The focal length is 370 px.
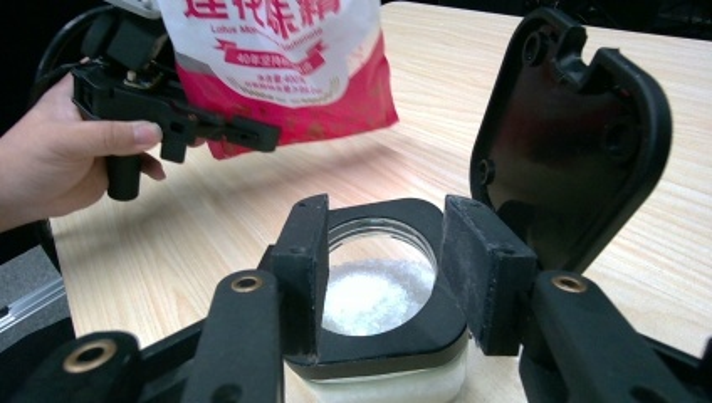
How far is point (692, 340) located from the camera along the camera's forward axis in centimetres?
18.0

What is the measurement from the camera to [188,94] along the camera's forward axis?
10.18 inches

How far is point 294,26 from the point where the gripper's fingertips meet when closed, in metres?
0.160

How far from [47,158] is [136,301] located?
11.2 centimetres

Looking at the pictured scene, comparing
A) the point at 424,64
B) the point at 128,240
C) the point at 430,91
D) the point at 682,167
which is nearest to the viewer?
the point at 682,167

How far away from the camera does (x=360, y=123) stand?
289mm

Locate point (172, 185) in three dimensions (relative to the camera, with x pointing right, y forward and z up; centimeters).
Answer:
(-18.3, 36.3, 1.6)

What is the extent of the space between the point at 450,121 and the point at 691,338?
9.28 inches

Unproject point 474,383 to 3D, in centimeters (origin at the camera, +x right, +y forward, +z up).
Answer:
(6.1, 18.5, -9.3)

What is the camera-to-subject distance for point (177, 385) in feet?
0.205

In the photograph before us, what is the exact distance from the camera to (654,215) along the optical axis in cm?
23.5

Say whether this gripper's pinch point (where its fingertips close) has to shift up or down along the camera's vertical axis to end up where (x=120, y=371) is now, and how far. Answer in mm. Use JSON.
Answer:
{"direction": "down", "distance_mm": 18}

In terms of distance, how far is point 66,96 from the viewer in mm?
247

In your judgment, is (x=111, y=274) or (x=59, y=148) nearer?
(x=59, y=148)

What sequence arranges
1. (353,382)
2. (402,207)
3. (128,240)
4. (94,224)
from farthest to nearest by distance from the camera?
(94,224) > (128,240) > (402,207) > (353,382)

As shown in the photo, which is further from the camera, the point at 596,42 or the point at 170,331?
the point at 596,42

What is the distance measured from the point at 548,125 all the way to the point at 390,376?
101mm

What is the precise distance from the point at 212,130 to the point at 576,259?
0.810ft

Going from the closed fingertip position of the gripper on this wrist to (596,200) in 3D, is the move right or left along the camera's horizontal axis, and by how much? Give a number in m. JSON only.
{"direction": "right", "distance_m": 0.047}

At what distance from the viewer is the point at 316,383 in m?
0.135

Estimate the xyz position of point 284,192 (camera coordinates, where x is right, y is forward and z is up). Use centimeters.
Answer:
(-6.2, 32.2, 0.8)

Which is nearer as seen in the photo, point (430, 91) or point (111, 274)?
point (111, 274)

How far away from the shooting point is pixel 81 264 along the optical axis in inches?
11.97

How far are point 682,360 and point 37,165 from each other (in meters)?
0.318

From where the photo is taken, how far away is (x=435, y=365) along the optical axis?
0.127 m

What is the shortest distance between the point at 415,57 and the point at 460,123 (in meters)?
0.163

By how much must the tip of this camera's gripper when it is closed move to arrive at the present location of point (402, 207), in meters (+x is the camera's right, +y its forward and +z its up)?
(0.013, 0.056, 0.004)
